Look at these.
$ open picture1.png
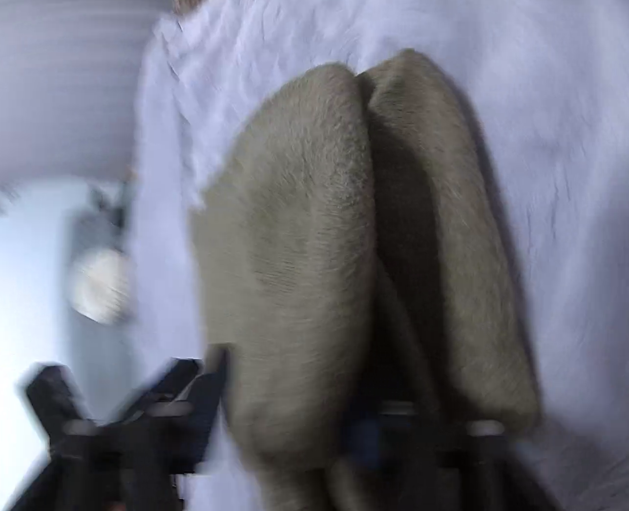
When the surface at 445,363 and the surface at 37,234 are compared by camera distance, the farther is the surface at 37,234.
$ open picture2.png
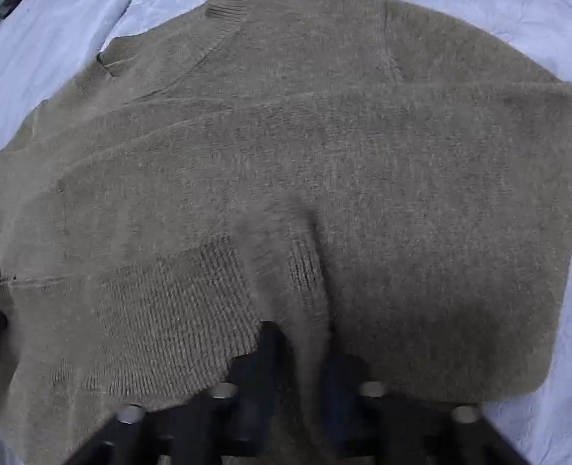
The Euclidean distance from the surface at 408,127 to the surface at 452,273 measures 6.0 centimetres.
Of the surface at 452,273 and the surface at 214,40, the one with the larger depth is the surface at 214,40.
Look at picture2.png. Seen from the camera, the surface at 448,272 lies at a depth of 9.8 centimetres.
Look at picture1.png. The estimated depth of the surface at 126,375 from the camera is 118.6 centimetres.
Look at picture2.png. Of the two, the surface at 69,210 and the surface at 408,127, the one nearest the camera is the surface at 408,127.
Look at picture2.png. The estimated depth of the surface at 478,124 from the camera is 10.6 centimetres.
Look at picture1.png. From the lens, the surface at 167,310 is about 64.5 centimetres away.
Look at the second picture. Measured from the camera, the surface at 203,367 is 11.6 centimetres away.
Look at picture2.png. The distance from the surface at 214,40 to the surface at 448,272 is 17.3 centimetres.
